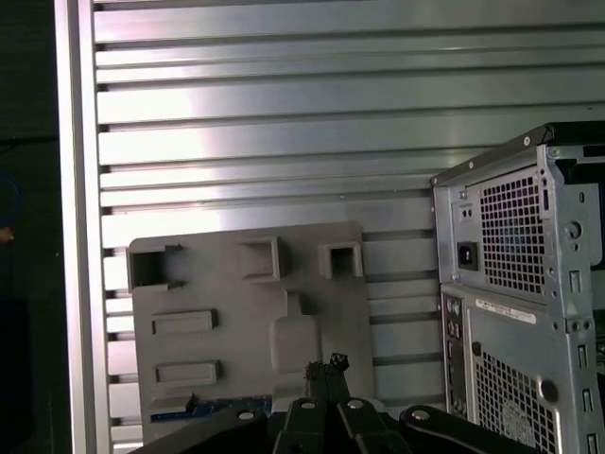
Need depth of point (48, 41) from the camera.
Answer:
It's about 117.8 cm away.
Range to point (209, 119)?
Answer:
Estimated at 36.0 cm.
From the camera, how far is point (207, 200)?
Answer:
Its depth is about 35.7 cm.
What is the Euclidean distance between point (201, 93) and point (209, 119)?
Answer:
Around 2.7 cm, point to point.
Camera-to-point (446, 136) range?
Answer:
Roughly 36.3 cm from the viewpoint.
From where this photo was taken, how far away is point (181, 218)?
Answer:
Point (181, 218) sits about 35.5 cm away.
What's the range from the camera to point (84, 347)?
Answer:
About 35.0 cm.
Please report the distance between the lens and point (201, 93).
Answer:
I'd say 36.0 cm.
